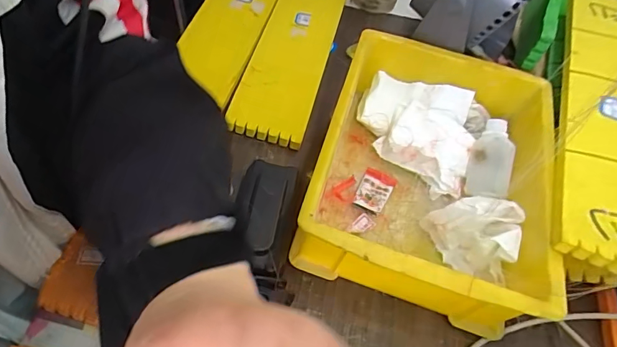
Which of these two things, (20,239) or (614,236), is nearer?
(20,239)

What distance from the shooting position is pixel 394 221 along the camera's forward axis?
39.8cm

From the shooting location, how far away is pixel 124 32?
0.263m

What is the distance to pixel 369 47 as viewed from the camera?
1.481 feet

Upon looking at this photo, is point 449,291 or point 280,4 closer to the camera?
point 449,291

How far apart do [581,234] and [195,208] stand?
0.267 meters

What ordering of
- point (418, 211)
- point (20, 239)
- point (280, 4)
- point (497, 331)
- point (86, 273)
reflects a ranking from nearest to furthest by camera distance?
point (20, 239) → point (86, 273) → point (497, 331) → point (418, 211) → point (280, 4)

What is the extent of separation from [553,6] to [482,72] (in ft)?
0.429

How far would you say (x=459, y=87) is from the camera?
45.9 centimetres

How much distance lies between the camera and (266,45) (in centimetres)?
49.4

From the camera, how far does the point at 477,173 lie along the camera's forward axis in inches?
16.75

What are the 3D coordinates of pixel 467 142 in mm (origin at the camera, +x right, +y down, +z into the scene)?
(146, -29, 437)

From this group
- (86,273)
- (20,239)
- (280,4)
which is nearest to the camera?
(20,239)

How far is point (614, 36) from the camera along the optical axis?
0.489 m

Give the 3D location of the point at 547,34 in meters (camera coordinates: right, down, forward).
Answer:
(0.225, -0.133, 0.460)

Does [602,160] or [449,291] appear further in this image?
[602,160]

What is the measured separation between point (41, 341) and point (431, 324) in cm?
29.5

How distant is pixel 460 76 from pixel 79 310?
0.405m

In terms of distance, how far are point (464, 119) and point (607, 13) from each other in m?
0.204

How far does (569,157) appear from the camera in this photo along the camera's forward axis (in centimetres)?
37.3

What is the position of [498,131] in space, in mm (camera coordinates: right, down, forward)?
(167, -37, 422)

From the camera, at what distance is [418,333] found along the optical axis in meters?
0.354

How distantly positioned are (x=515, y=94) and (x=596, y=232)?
0.558 feet
